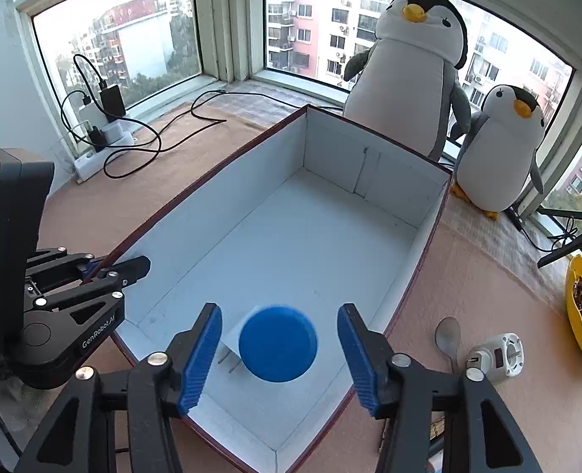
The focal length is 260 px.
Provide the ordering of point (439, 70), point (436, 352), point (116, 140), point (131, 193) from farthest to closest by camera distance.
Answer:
1. point (116, 140)
2. point (131, 193)
3. point (439, 70)
4. point (436, 352)

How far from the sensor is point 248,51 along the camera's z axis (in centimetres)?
51.1

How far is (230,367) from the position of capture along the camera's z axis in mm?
213

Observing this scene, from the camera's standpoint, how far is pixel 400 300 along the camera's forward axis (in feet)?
0.518

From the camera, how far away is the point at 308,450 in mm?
102

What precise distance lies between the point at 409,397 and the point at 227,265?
9.40 inches

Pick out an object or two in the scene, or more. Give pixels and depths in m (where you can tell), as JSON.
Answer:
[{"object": "box", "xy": [210, 185], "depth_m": 0.220}, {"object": "blue disc", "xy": [278, 343]}]

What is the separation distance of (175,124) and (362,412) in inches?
21.35

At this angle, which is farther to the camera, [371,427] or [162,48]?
[162,48]

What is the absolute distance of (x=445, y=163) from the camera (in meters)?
0.418

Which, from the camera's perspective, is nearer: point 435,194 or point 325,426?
point 325,426

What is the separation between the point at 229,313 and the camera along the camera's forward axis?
0.243 meters

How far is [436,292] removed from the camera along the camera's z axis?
267mm

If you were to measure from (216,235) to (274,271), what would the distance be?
7.3 cm

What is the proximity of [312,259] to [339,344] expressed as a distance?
0.095 meters

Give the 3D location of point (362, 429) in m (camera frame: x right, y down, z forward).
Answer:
(0.067, 0.175, 0.184)

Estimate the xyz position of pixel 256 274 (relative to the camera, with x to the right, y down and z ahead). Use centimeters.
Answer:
(-3.5, 4.0, 27.0)

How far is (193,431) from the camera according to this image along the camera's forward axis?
0.338 feet
